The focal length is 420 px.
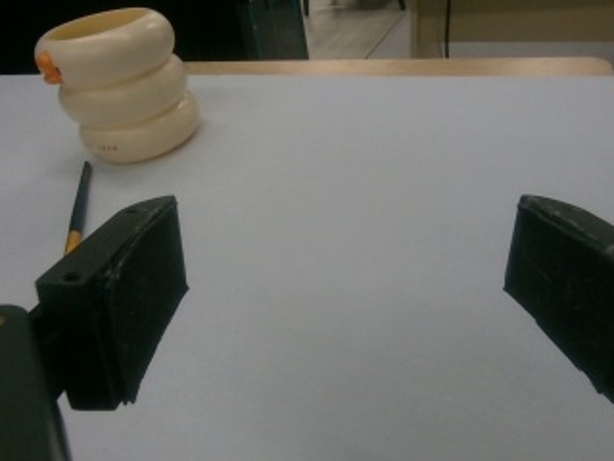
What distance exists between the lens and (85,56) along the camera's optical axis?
0.29 meters

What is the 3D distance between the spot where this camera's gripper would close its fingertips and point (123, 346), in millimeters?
60

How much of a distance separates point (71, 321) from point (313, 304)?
5.66 inches

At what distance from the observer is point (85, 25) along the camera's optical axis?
34.6 cm

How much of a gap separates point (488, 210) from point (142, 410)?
0.657ft

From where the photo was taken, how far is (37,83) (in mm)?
581

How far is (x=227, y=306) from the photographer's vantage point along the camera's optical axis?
0.697 ft

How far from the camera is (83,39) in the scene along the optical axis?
11.45 inches

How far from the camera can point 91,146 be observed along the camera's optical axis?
344 millimetres

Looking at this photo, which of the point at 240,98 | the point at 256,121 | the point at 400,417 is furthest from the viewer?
the point at 240,98

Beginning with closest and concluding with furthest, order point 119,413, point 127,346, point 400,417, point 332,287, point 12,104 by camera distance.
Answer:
1. point 127,346
2. point 400,417
3. point 119,413
4. point 332,287
5. point 12,104

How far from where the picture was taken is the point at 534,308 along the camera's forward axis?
0.09m

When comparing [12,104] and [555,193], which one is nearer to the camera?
[555,193]

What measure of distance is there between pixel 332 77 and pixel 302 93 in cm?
4.3

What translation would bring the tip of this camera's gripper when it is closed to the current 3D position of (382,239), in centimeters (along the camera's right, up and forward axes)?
(3.1, 0.2, 11.8)

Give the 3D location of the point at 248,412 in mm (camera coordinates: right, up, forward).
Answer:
(-23, -73, 168)

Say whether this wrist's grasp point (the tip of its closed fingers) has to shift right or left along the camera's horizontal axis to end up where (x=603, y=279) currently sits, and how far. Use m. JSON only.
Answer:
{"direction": "right", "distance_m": 0.041}

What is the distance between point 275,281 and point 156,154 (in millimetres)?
191

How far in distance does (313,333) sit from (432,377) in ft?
0.18

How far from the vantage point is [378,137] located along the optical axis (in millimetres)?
317

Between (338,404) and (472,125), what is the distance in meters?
0.23

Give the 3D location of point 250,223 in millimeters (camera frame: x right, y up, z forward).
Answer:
(-35, 4, 262)

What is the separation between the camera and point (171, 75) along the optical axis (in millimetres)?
330

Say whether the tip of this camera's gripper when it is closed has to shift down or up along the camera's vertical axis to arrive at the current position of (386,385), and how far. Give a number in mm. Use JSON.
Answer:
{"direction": "down", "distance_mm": 55}

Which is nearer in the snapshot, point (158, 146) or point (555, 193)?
point (555, 193)

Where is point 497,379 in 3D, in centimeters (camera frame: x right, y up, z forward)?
(7.4, -5.7, 15.8)

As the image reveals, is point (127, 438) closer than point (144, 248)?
No
